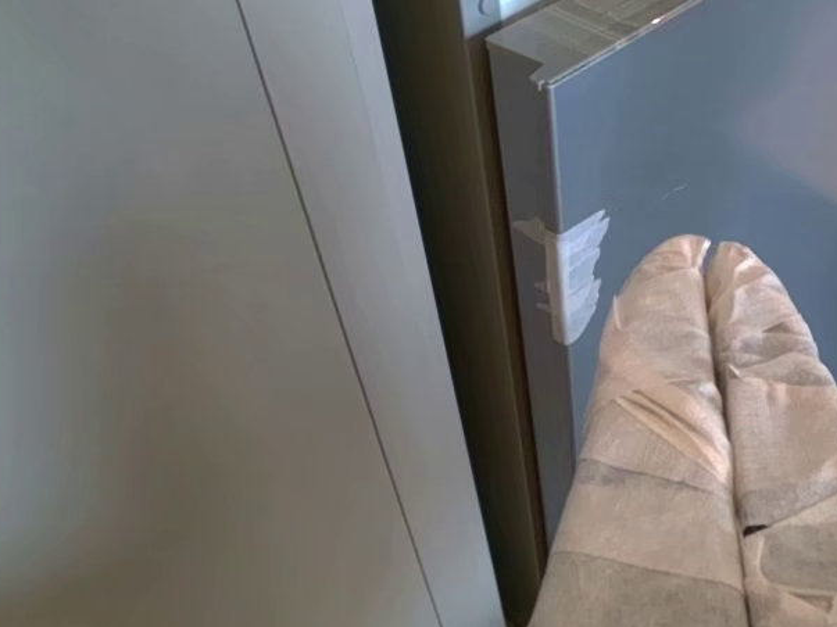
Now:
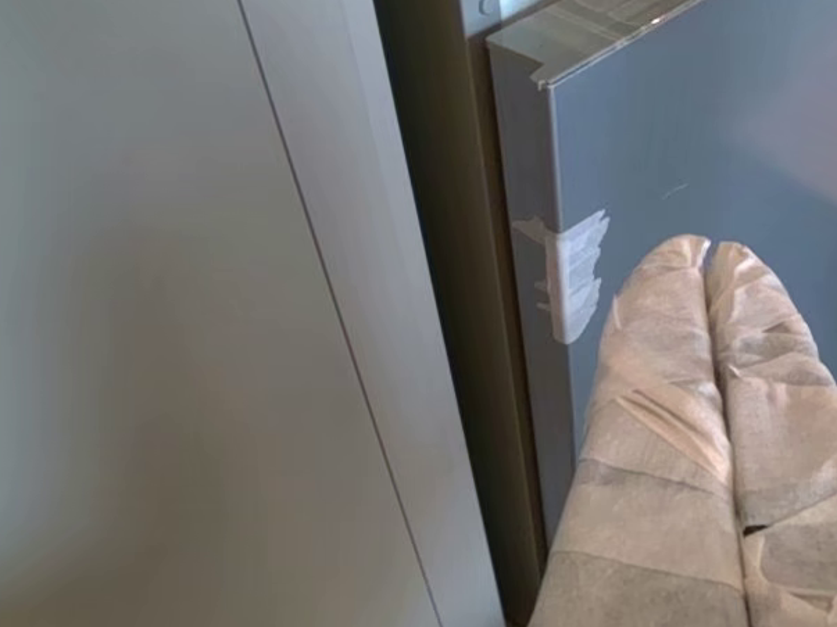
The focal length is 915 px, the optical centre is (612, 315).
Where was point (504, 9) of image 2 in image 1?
[504, 9]
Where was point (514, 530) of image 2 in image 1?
[514, 530]
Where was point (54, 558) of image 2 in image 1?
[53, 560]
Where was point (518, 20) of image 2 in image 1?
[518, 20]
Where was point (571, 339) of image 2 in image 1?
[571, 339]
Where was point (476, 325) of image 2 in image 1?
[476, 326]
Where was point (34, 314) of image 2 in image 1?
[32, 316]
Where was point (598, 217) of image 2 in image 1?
[599, 217]
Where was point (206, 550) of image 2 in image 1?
[205, 551]
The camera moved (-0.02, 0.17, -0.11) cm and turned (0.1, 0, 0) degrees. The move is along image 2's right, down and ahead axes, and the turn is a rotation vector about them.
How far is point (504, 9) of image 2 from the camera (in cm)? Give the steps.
Match in image 1: (504, 9)
Lens distortion: small
With the camera's turn undone = (504, 9) rotated by (-0.1, 0, 0) degrees = (504, 11)
Disparity in y = 11 - 9 = 2 px, too small to triangulate
Depth by eye ~ 48.9 cm
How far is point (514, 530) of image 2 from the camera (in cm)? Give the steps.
Match in image 1: (514, 530)
Lens distortion: small
With the camera's turn undone = (514, 530) rotated by (-0.1, 0, 0) degrees = (514, 532)
Disparity in y = 532 - 530 = 2 px, too small to triangulate
Depth by eye ~ 83.4 cm
